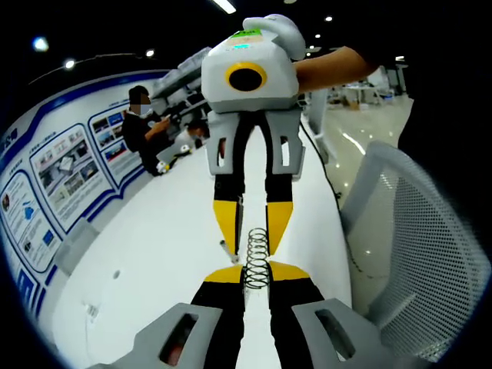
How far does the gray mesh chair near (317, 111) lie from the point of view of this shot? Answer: about 975 millimeters
